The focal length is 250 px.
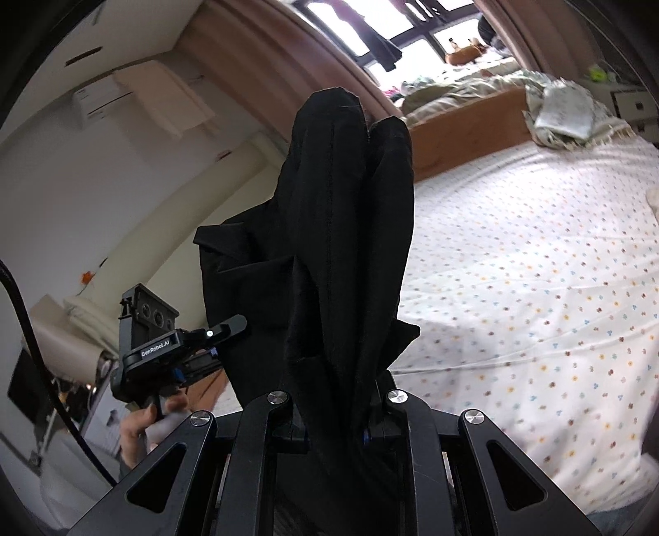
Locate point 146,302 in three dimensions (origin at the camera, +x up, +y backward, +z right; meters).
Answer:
(-0.019, -0.222, -0.203)

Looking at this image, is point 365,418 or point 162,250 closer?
point 365,418

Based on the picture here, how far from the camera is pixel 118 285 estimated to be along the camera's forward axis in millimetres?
919

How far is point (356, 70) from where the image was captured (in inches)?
44.93

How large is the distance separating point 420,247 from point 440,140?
19.29 inches

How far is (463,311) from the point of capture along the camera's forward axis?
1.205ft

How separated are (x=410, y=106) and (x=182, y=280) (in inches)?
56.20

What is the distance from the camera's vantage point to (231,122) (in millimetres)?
1639

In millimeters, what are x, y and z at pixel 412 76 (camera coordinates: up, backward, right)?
(1720, -1514, 651)

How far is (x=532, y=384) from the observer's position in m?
0.222

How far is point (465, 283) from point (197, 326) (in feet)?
3.752

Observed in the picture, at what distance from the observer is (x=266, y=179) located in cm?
168.7

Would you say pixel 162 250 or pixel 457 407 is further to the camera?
pixel 162 250

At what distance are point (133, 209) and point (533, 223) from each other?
5.543 ft

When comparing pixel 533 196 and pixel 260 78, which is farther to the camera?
pixel 260 78

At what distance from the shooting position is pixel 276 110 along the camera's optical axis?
152.5 centimetres

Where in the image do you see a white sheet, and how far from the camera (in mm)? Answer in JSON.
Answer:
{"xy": [536, 289], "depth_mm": 300}

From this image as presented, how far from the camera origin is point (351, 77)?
118.5 centimetres
